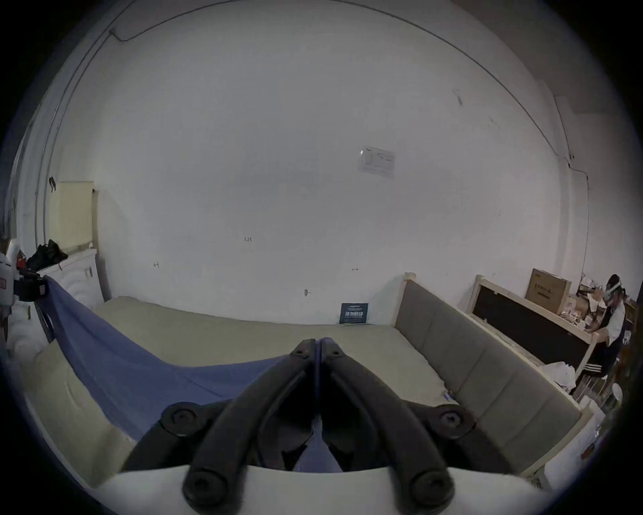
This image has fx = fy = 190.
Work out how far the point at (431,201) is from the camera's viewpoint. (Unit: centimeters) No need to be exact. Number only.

105

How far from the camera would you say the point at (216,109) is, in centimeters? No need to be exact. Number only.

75

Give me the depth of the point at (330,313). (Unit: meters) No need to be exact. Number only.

1.12

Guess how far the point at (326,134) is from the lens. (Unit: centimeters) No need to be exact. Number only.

88

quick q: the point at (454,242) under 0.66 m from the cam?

no

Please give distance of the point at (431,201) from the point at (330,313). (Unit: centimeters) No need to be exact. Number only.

95

